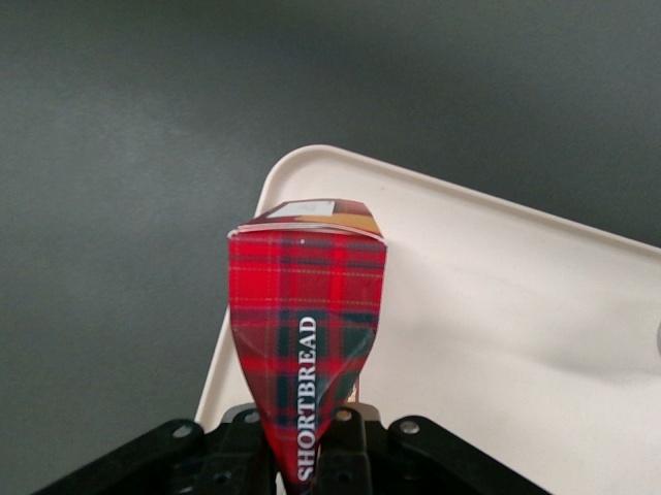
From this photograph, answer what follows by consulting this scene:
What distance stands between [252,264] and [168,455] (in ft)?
0.173

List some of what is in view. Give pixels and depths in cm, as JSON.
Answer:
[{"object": "red cookie box", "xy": [307, 340], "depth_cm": 9.8}]

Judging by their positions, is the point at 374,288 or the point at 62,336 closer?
the point at 374,288

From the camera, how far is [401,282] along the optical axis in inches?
10.14

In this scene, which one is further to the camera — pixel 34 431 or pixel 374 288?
pixel 34 431

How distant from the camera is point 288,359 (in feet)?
0.323

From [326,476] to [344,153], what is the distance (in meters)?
0.198

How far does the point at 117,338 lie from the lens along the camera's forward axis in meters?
0.252

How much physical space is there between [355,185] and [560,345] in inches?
6.64

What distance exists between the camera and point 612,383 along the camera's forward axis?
259 mm

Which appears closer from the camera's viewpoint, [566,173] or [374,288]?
[374,288]

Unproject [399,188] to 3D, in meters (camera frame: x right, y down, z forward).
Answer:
(0.042, -0.041, 0.256)

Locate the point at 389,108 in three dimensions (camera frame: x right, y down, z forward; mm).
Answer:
(37, -94, 261)

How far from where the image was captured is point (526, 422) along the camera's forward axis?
0.846 feet

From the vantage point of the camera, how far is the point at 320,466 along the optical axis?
0.289 ft

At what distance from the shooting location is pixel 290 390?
99 mm

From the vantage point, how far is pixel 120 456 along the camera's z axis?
99 mm

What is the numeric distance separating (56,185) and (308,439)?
24.1 cm
